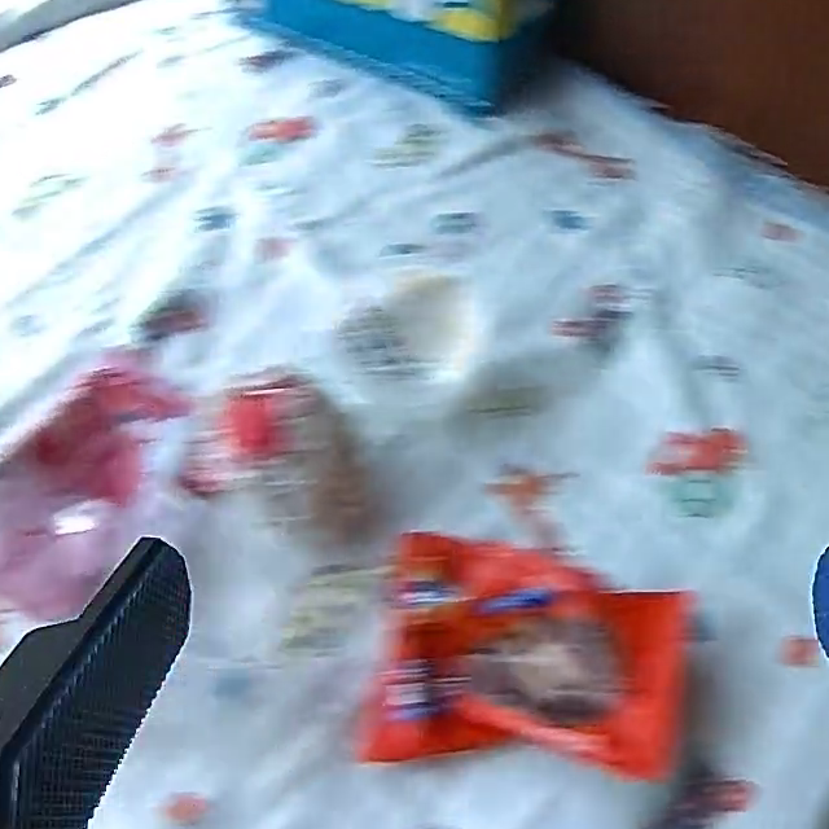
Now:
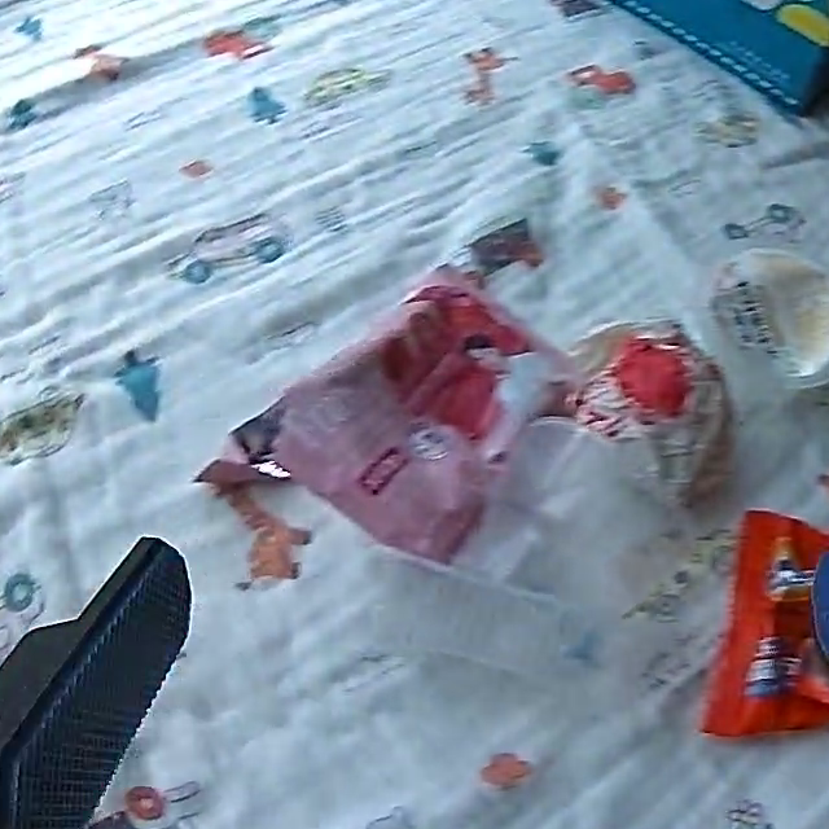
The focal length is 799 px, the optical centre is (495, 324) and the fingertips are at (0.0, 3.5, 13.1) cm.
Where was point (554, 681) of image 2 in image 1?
[218, 722]
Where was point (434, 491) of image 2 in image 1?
[67, 561]
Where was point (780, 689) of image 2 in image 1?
[432, 712]
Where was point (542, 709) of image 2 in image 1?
[210, 749]
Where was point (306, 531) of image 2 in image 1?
[11, 611]
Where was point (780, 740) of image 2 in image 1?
[453, 762]
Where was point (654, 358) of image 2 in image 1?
[251, 405]
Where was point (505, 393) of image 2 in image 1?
[153, 459]
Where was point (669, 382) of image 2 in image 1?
[265, 426]
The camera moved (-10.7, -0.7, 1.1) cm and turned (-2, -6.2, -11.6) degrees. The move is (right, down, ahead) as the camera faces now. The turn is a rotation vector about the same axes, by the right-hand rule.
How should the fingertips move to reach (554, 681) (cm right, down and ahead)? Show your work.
Same point in image 1: (218, 722)
Lens distortion: too large to triangulate
Depth by eye ≈ 23.2 cm
Right of the camera ≈ 1.9 cm
Down from the camera ≈ 11.2 cm
From the fingertips = (right, down, depth) − fingertips = (1.9, 11.2, 23.2) − (0.0, 3.5, 13.1) = (1.9, 7.7, 10.1) cm
If I closed now, would that point be between the fingertips? no
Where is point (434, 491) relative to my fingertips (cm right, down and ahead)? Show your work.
Same point in image 1: (67, 561)
Lens distortion: too large to triangulate
Depth by eye ≈ 23.0 cm
Right of the camera = (x − centre x) × depth ÷ focal length = (434 − 495) × 23.0 ÷ 799 = -1.8 cm
Down from the camera = (y − centre y) × depth ÷ focal length = (491 − 324) × 23.0 ÷ 799 = 4.8 cm
From the fingertips = (right, down, depth) − fingertips = (-1.8, 4.8, 23.0) − (0.0, 3.5, 13.1) = (-1.8, 1.3, 9.9) cm
If I closed now, would that point be between the fingertips? no
